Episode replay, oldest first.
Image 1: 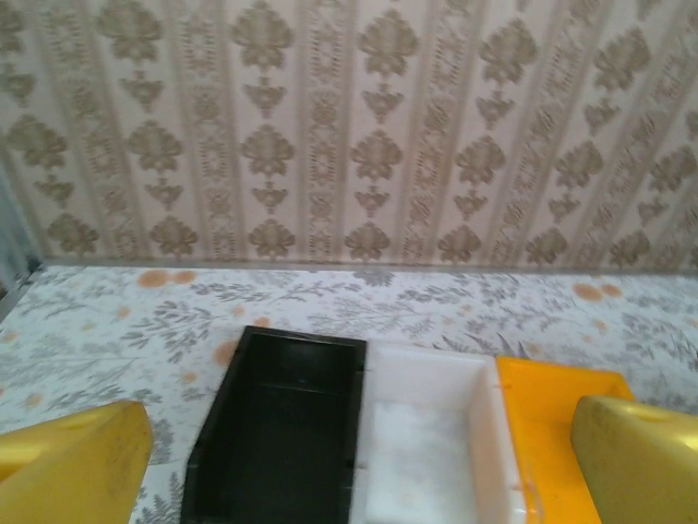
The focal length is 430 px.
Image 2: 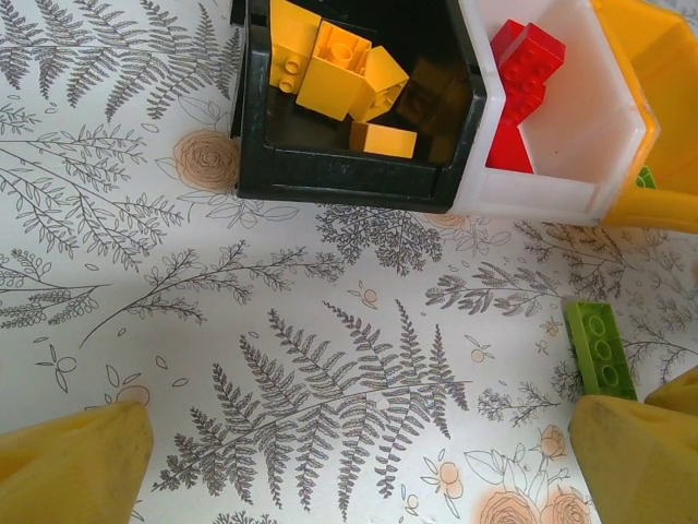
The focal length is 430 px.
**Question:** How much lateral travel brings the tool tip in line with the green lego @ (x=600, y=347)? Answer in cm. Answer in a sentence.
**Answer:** The arm's lateral step to align the jaws with the green lego @ (x=600, y=347) is 15.9 cm to the right.

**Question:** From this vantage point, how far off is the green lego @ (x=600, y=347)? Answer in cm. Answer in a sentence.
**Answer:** In camera coordinates, the green lego @ (x=600, y=347) has a depth of 27.5 cm.

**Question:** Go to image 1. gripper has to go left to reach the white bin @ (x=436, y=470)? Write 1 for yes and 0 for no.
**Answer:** 0

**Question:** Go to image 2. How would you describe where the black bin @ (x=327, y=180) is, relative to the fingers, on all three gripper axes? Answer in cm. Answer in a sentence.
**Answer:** The arm brings its fingertips to the black bin @ (x=327, y=180) by translating the gripper 1.5 cm to the left, 1.5 cm up and 14.3 cm forward.

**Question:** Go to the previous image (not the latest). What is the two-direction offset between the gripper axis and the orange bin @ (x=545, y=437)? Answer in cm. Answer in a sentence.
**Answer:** To face the orange bin @ (x=545, y=437) head-on, the hand should translate 18.8 cm to the right and 26.4 cm down.

